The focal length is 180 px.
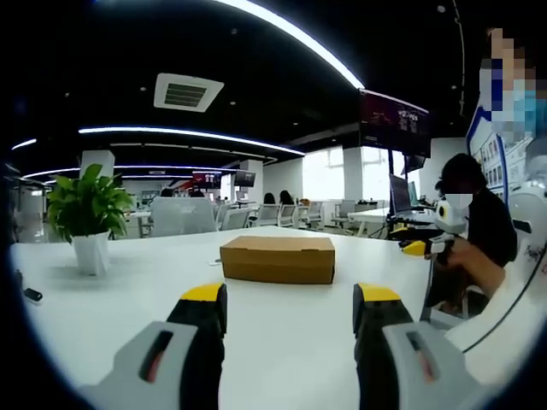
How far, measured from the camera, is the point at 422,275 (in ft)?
1.26

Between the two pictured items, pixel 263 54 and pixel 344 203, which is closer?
pixel 263 54

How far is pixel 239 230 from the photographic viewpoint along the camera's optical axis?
1.25m

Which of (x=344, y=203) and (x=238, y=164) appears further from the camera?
(x=238, y=164)

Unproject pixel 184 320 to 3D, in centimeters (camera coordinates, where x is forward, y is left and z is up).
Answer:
(6.0, 4.7, -5.2)

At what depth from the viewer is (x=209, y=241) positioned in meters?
0.89

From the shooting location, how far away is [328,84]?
7.806 ft

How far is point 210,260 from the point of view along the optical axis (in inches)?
23.58

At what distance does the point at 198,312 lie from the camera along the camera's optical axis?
0.235ft

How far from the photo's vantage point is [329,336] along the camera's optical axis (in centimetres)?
22.8

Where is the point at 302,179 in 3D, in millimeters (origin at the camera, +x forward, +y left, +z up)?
(6189, -585, 957)

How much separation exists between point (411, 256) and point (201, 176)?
3702mm

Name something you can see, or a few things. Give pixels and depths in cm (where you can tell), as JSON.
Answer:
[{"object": "shoe box", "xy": [278, 259], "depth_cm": 43.4}, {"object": "white table", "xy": [129, 300]}]

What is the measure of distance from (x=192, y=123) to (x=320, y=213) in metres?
4.04

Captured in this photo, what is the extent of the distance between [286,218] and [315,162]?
2.87m

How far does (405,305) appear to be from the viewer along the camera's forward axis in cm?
27.4

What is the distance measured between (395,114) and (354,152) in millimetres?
4667

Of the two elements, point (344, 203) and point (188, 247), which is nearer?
point (188, 247)
